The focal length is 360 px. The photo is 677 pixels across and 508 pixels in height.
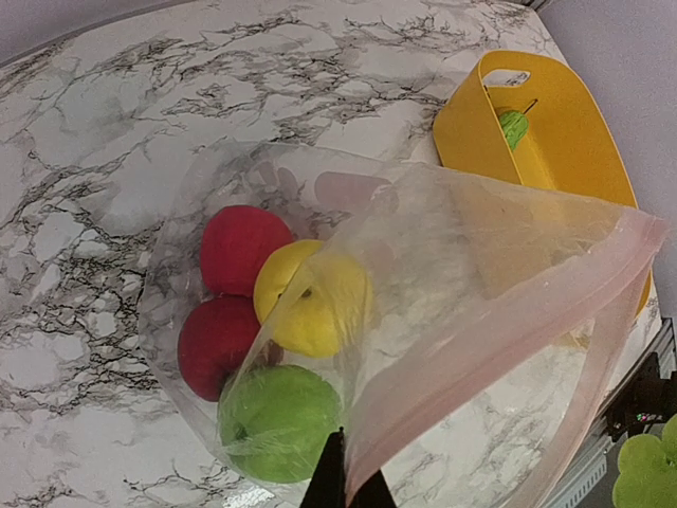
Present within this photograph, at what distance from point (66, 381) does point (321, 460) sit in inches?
11.77

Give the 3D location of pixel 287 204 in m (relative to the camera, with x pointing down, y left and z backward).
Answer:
(-0.052, 0.054, -0.325)

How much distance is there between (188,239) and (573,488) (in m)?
0.607

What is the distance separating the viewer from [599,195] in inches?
14.79

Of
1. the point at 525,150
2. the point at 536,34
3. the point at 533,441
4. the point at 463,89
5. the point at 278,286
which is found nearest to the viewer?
the point at 278,286

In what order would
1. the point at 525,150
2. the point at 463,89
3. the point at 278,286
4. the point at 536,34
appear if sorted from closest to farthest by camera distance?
the point at 278,286
the point at 463,89
the point at 525,150
the point at 536,34

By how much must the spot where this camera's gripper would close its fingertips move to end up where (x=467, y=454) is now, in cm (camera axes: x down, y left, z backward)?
(16.0, -13.4, -24.8)

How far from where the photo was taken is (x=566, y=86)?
0.351 m

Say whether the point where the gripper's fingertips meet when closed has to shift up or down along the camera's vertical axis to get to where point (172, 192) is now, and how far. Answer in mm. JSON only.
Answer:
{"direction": "up", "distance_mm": 116}

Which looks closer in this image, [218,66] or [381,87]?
[218,66]

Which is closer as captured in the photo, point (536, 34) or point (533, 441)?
point (533, 441)

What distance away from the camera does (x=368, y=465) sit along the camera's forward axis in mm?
73

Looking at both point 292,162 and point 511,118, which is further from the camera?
point 511,118

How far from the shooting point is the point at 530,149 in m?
0.433

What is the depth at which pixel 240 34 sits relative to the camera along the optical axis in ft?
1.111

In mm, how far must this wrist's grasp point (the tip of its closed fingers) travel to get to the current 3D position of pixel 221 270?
179

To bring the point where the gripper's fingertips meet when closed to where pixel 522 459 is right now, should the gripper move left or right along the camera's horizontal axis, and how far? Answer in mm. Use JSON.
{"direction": "right", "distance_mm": 220}

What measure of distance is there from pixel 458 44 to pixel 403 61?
0.386 feet

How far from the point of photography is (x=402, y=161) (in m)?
0.370

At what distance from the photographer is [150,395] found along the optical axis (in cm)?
26.3

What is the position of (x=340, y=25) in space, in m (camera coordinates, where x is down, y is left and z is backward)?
(-0.293, 0.006, -0.380)

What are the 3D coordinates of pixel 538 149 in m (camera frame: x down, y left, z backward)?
(-0.155, -0.270, -0.432)

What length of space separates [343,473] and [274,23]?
0.441 m

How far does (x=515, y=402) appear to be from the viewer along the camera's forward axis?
37.0cm

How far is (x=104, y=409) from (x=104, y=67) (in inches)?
13.62

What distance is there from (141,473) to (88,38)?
46.4 centimetres

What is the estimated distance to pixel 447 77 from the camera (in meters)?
0.415
